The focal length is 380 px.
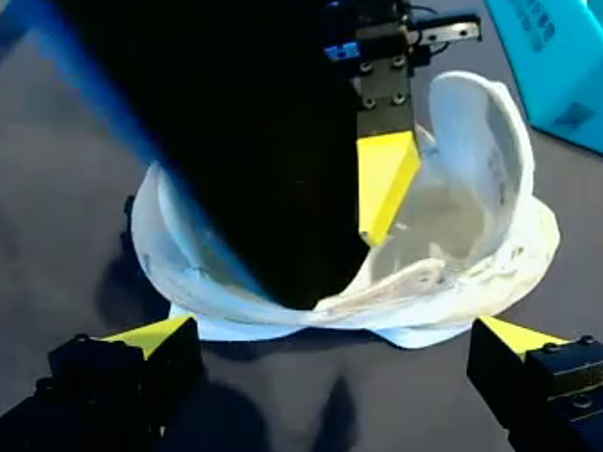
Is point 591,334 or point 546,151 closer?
point 591,334

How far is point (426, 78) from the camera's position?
0.353 metres

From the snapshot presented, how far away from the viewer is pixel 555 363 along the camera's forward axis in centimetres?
6.4

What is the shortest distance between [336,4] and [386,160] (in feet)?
0.284

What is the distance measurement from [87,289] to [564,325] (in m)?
0.378

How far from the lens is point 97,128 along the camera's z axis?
0.261 meters

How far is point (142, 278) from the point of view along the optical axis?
8.98 inches

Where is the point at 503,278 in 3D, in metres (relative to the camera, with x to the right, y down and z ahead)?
(0.125, 0.036, 0.212)

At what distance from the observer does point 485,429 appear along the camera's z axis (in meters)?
0.226

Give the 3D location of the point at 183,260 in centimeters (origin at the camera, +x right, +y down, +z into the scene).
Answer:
(-4.5, 1.4, 14.0)

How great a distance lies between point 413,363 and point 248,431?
117 mm

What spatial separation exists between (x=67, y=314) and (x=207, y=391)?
10.2 centimetres

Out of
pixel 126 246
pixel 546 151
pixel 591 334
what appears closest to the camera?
pixel 126 246

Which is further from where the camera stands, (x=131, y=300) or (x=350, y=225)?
(x=131, y=300)

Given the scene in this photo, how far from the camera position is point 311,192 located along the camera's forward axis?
0.377 feet

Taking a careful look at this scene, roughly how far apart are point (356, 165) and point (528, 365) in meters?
0.091

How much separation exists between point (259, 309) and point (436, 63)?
1.134 ft

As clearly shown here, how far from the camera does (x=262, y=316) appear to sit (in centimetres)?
15.4

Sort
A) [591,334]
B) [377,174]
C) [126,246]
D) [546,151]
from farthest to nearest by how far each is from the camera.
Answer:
1. [546,151]
2. [591,334]
3. [126,246]
4. [377,174]

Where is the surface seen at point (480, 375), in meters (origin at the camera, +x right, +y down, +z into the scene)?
(0.052, 0.047, 0.099)

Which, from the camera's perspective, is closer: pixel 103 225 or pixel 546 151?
pixel 103 225

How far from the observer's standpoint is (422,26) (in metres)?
0.152

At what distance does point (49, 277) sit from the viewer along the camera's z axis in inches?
8.38
